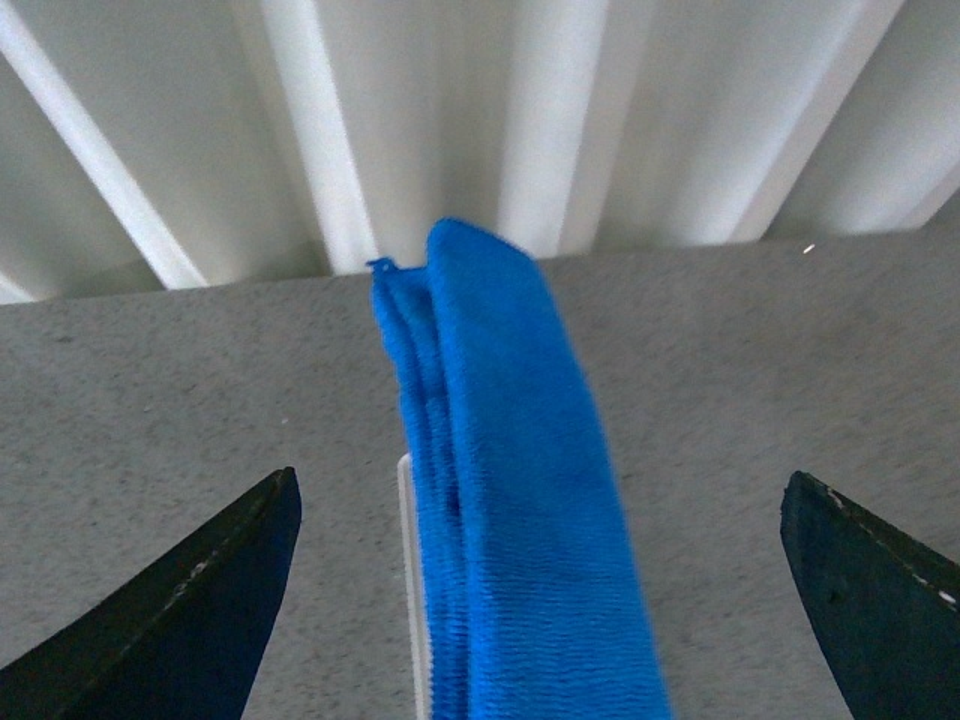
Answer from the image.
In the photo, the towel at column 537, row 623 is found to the right of the gripper.
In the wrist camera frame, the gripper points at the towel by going down.
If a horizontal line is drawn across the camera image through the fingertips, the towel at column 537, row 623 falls below it.
